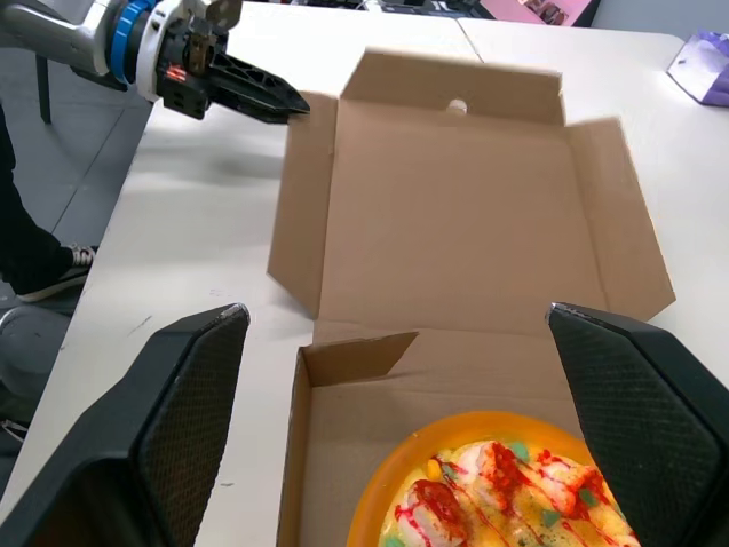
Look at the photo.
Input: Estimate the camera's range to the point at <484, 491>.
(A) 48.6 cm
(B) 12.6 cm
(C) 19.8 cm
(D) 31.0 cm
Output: C
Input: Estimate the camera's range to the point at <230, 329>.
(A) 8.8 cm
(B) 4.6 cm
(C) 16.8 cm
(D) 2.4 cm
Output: A
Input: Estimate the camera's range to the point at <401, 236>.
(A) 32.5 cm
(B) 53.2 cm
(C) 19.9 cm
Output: A
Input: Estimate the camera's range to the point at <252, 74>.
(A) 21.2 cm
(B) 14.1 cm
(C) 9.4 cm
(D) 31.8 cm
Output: D
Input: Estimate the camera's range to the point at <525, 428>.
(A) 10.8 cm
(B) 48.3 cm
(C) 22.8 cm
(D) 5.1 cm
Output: C
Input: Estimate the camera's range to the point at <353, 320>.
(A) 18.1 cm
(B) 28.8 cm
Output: B
